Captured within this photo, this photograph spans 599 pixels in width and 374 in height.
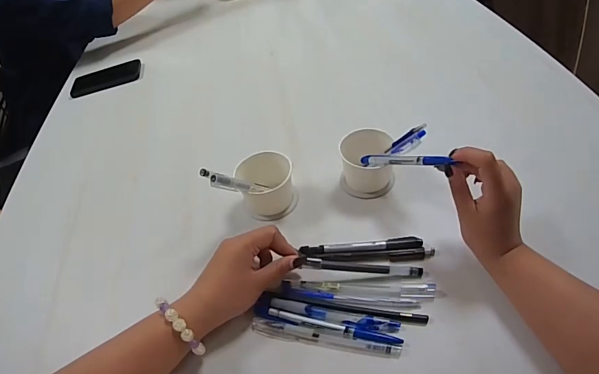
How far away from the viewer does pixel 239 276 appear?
38.4 centimetres

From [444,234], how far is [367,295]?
11.7cm

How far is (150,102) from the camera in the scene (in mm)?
710

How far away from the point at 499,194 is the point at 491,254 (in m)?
0.065

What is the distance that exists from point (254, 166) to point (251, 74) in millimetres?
285

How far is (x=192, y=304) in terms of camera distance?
0.361 metres

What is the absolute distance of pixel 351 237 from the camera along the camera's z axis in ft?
1.526

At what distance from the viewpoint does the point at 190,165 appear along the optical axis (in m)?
0.576

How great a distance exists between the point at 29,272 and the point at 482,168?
1.677 feet

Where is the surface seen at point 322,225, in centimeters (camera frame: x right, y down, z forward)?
(2.7, 4.5, 48.4)

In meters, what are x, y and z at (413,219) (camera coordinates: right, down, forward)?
(0.131, 0.040, 0.477)

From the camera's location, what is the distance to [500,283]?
0.375m

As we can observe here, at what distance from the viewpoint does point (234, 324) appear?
404 millimetres

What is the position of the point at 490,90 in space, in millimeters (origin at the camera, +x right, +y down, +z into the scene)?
(291, -133, 581)

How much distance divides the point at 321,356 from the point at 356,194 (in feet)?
0.693

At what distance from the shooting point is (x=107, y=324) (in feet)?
1.332

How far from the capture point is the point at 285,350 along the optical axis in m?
0.378
